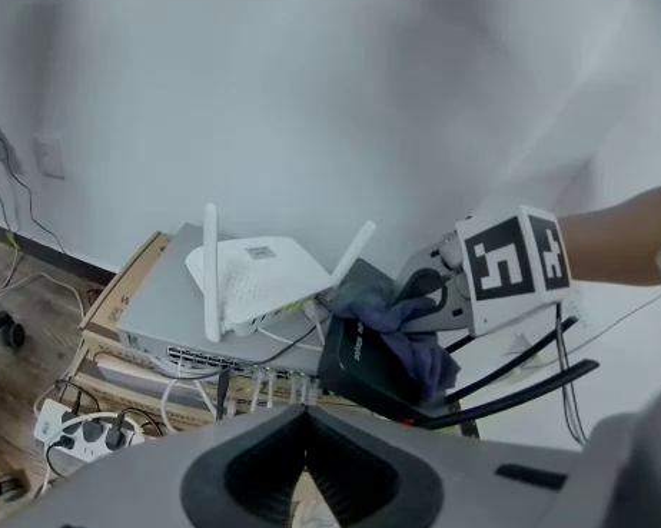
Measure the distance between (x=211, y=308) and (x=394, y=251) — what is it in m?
0.379

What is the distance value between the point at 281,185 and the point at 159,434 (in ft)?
1.538

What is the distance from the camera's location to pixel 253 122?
0.970ft

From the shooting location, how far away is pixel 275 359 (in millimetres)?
209

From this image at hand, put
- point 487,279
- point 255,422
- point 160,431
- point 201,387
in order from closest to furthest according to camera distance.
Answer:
point 255,422
point 487,279
point 201,387
point 160,431

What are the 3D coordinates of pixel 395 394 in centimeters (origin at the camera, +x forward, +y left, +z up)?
(19.9, -7.2, -13.4)

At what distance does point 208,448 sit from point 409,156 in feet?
1.387

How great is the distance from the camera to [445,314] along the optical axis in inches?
8.34

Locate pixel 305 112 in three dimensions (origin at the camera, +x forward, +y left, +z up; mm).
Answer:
(298, 32, 230)

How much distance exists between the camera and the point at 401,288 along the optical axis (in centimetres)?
26.2

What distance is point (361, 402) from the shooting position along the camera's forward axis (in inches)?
8.01

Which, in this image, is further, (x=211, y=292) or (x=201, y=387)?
(x=201, y=387)

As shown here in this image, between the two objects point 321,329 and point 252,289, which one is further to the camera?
point 321,329

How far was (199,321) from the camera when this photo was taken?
7.59 inches

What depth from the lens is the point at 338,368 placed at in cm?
19.1

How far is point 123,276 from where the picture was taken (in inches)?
8.91

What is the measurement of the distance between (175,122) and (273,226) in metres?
0.248

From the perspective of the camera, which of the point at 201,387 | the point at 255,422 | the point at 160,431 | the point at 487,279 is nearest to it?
the point at 255,422

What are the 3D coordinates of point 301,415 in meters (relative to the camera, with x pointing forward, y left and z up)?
(0.085, 0.013, -0.071)

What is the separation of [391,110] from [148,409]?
590mm

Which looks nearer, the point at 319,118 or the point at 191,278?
the point at 191,278

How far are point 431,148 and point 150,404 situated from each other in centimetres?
59.5

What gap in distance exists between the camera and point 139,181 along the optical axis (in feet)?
1.002
